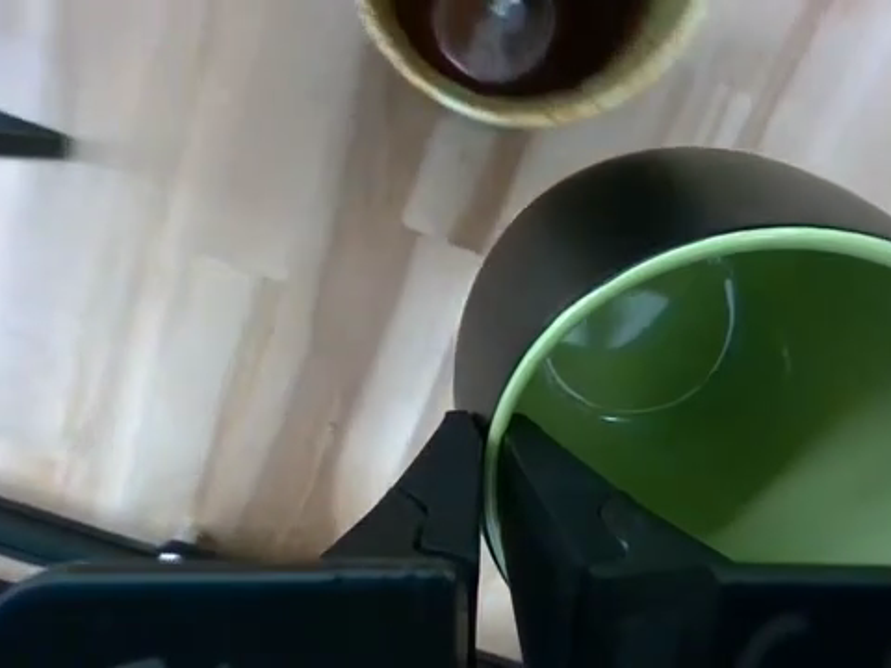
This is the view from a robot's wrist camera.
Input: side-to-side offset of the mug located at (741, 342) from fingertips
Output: 7.0 cm to the right.
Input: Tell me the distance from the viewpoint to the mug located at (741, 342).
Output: 16.0 cm.
